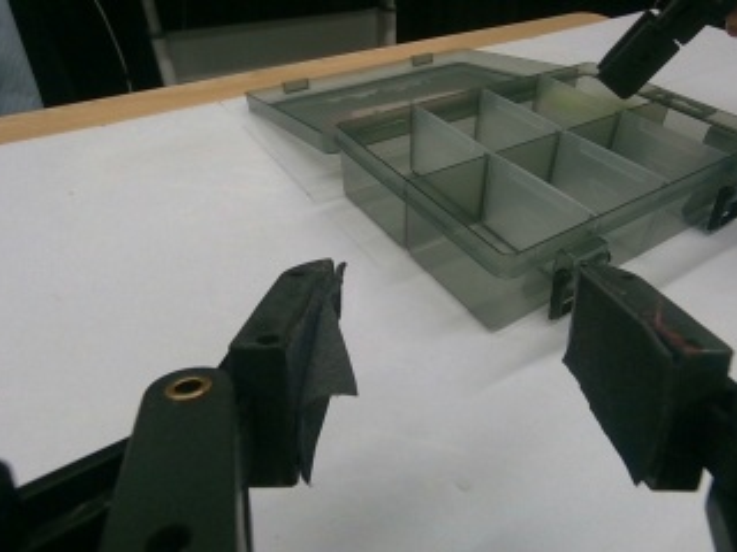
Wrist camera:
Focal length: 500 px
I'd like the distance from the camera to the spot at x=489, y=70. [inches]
16.4 in
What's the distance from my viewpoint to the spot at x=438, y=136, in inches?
10.4 in
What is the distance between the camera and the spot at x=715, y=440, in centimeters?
6.6 cm
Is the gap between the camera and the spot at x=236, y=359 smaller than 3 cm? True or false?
false
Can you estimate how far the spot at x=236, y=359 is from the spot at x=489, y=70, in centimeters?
40.9 cm
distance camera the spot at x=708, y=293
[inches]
8.6 in
